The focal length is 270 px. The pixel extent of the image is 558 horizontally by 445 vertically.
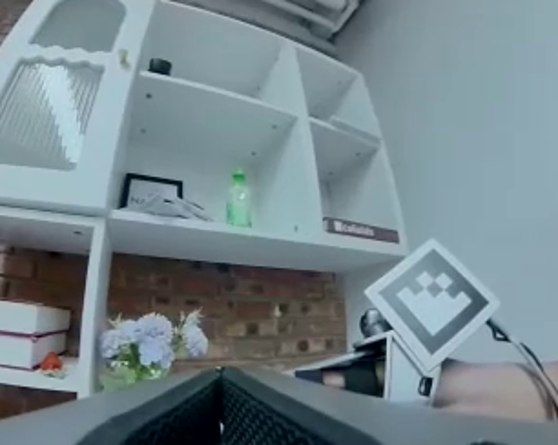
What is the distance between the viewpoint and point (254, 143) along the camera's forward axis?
74.9 cm

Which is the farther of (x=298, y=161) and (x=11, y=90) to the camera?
(x=298, y=161)

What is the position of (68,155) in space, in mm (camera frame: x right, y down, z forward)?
(-327, -112, 349)

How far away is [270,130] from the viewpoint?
70.8 cm

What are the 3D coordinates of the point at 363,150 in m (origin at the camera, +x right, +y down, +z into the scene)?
(0.256, -0.214, 0.820)

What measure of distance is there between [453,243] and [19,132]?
122.3 cm

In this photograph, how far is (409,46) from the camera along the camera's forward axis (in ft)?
3.754

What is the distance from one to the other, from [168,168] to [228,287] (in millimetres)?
373

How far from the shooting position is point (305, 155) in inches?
25.04

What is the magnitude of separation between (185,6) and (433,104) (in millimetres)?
970

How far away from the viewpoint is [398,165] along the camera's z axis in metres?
1.177

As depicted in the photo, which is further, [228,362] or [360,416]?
[228,362]

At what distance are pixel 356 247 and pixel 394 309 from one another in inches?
18.06

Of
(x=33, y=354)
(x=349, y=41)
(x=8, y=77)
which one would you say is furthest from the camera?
(x=349, y=41)

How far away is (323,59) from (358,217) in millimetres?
522

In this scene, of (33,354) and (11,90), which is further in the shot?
(11,90)

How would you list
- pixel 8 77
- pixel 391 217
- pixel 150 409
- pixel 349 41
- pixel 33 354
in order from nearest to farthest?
pixel 150 409
pixel 33 354
pixel 8 77
pixel 391 217
pixel 349 41

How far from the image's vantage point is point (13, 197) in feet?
0.933

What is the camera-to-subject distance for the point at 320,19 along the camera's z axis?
1303mm

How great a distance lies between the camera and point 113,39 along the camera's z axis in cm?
46.0

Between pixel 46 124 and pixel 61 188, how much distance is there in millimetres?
135

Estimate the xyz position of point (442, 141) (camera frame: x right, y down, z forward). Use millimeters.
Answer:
(632, -308, 1007)

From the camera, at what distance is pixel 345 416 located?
64 millimetres
